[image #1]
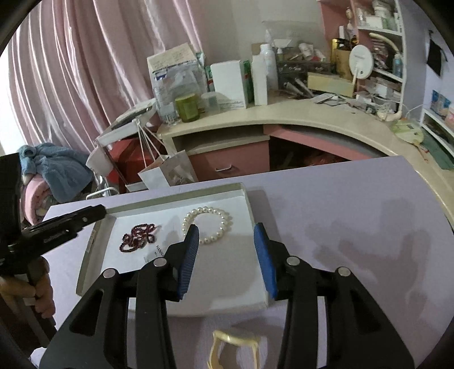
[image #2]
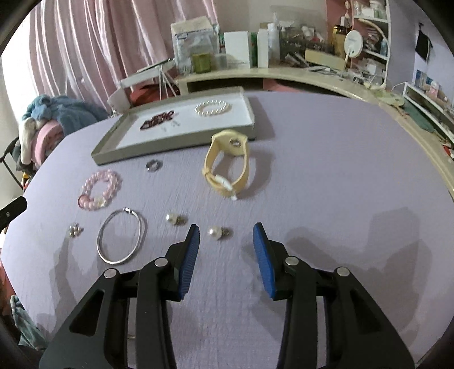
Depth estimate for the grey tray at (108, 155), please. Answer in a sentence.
The grey tray at (108, 155) sits about 25.2 centimeters away.
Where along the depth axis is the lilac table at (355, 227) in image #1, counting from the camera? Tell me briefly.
About 20.4 centimeters from the camera.
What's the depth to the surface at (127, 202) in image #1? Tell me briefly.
Around 34.3 centimeters.
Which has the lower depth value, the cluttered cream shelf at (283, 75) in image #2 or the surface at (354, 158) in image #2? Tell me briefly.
The surface at (354, 158) in image #2, I think.
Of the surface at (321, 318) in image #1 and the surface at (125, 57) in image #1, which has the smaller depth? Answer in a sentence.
The closer one is the surface at (321, 318) in image #1.
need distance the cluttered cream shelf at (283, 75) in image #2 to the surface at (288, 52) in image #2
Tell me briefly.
Around 33.6 centimeters, point to point.
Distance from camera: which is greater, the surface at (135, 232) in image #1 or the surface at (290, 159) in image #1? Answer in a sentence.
It's the surface at (290, 159) in image #1.
